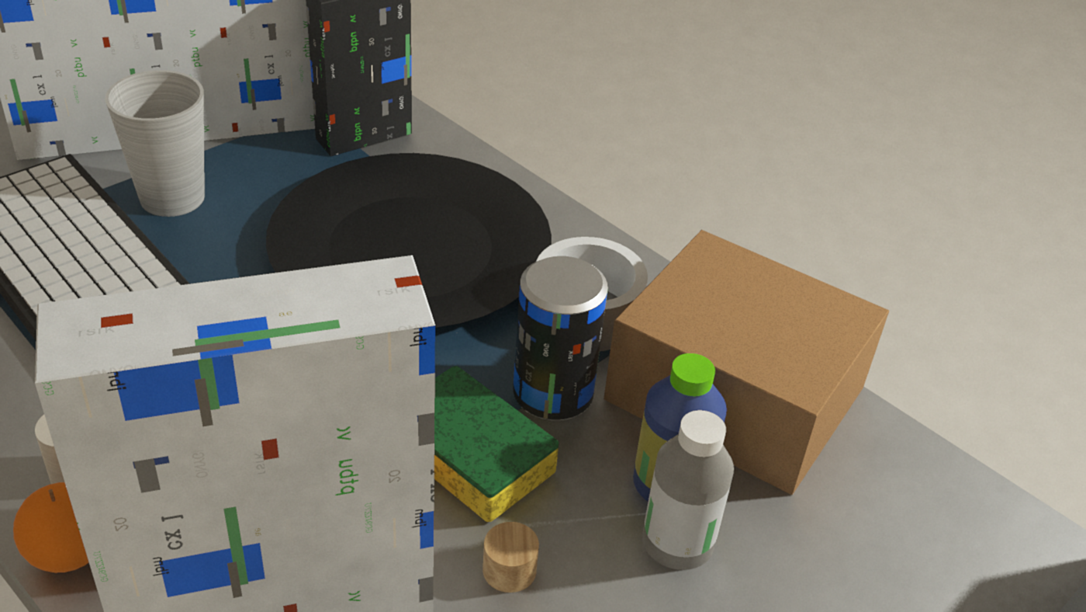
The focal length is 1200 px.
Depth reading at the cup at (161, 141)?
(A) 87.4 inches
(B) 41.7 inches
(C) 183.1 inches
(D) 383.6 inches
(B) 41.7 inches
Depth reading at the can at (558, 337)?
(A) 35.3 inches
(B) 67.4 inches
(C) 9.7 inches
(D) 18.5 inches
(A) 35.3 inches
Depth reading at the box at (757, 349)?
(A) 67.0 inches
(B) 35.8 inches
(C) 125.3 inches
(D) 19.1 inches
(B) 35.8 inches
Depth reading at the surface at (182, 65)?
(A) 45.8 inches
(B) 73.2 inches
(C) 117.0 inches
(A) 45.8 inches
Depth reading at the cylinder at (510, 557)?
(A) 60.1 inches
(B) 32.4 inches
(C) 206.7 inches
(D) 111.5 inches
(B) 32.4 inches
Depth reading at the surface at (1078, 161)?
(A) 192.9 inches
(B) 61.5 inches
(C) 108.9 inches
(C) 108.9 inches
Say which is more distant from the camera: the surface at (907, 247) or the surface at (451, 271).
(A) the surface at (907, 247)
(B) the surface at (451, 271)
(A) the surface at (907, 247)
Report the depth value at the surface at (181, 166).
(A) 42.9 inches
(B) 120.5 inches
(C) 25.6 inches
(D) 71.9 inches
(A) 42.9 inches
